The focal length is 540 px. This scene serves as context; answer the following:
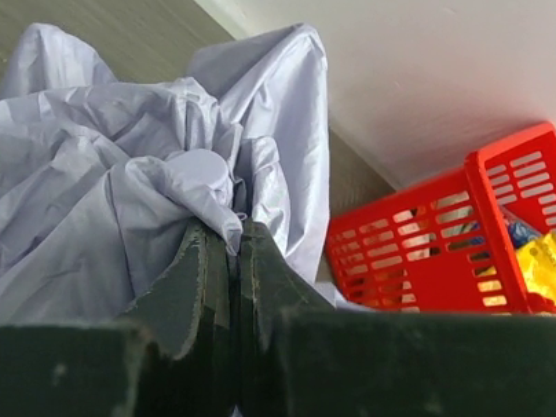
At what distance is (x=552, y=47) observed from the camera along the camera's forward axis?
0.646 meters

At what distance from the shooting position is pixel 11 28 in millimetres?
443

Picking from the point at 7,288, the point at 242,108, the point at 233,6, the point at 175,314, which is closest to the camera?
the point at 175,314

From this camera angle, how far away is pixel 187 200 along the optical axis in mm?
149

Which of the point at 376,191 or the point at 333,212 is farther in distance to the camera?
the point at 376,191

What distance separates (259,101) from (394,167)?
25.68 inches

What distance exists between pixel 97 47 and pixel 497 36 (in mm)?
463

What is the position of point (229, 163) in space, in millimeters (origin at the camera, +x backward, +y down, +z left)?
(-174, -15, 16)

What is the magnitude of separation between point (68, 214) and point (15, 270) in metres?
0.026

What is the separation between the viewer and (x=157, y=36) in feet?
1.866

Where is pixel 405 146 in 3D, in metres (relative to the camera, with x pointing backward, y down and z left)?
(-0.835, -0.096, -0.194)

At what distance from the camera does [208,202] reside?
14.7cm

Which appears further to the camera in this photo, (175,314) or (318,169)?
(318,169)

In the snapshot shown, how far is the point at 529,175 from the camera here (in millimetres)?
774

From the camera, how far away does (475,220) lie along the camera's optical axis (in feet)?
1.753

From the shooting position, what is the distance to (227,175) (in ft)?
0.554

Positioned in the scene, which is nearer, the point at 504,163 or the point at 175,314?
the point at 175,314

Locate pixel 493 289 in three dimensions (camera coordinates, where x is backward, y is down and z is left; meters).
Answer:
(-0.546, 0.079, -0.210)

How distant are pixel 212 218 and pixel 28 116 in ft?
0.340

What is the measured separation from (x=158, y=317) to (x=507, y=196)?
791 mm

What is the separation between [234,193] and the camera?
6.80 inches

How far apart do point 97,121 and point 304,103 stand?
0.342 feet

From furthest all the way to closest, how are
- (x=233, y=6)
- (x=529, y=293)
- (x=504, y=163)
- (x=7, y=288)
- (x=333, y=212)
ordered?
(x=504, y=163) > (x=333, y=212) > (x=233, y=6) > (x=529, y=293) > (x=7, y=288)
